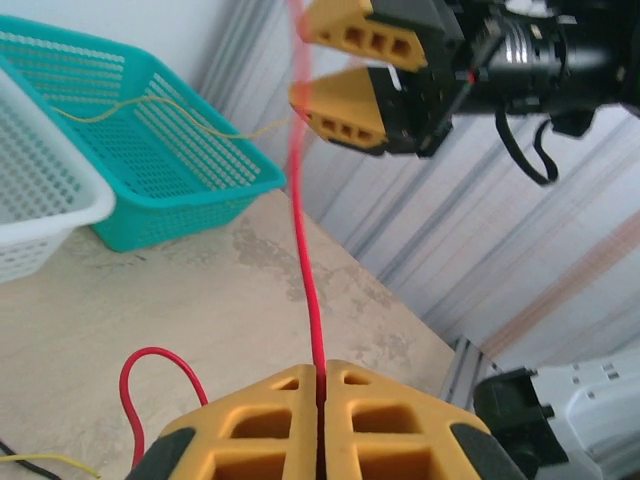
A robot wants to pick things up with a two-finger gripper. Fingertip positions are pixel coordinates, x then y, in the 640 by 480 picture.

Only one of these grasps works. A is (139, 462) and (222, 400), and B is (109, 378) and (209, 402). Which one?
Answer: B

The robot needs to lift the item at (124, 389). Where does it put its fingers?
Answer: [[110, 367], [204, 415]]

